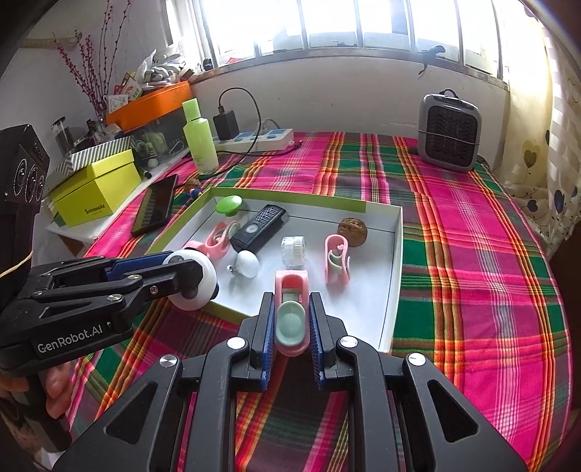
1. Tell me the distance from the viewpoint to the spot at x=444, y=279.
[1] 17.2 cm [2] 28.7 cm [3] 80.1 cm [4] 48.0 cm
1
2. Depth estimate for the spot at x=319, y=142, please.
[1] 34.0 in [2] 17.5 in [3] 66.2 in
2
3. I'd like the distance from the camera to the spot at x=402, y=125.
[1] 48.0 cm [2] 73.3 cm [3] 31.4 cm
1
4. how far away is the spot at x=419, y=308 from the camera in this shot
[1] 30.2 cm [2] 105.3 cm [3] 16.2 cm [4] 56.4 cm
3
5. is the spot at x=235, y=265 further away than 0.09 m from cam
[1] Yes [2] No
1
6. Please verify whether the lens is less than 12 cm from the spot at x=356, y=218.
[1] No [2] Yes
1
